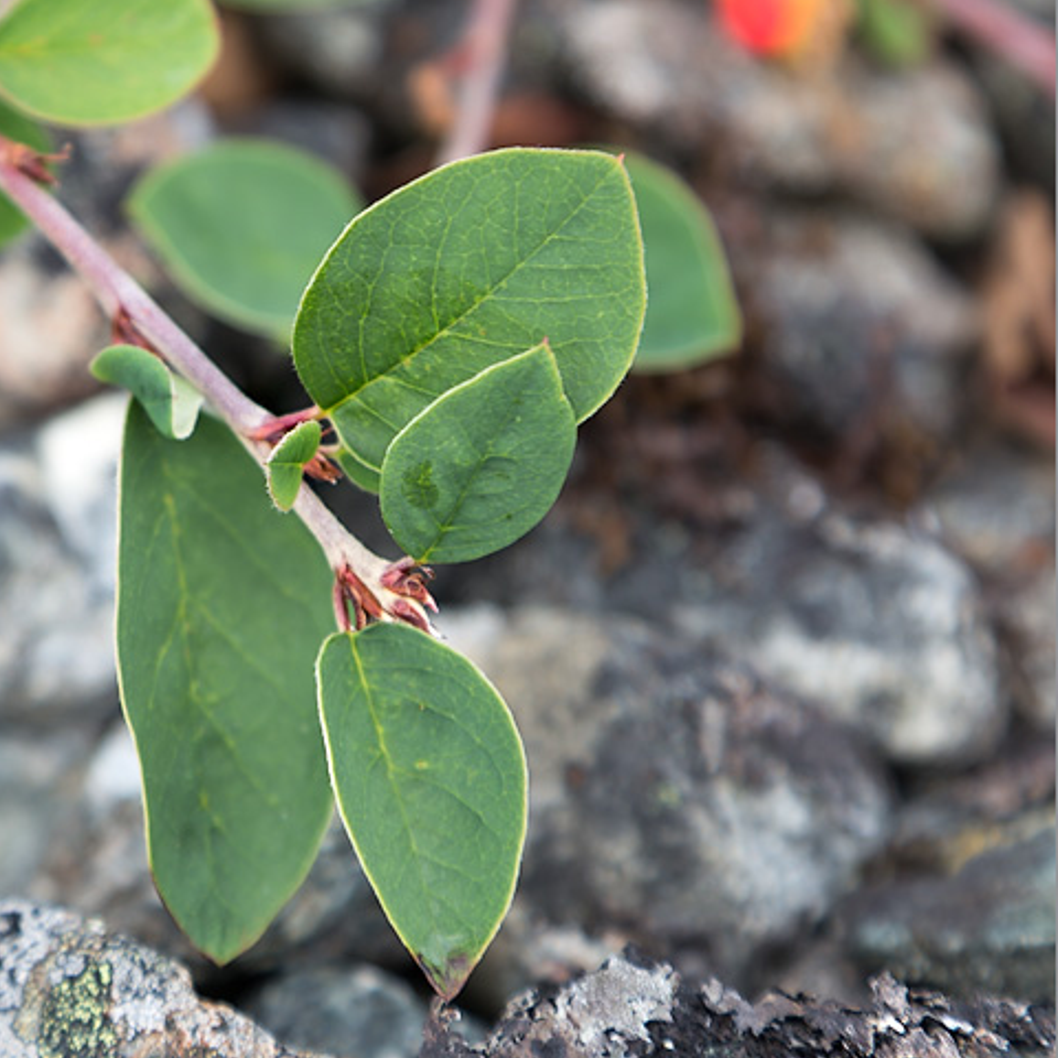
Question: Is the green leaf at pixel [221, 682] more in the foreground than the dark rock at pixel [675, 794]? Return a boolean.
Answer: true

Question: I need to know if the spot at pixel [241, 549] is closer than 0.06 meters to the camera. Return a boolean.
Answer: false

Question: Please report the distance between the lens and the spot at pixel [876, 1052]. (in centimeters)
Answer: roughly 11.7 centimeters

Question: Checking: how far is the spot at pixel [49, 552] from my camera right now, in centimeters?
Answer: roughly 15.6 centimeters

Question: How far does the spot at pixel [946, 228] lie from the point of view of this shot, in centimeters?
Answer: roughly 18.9 centimeters

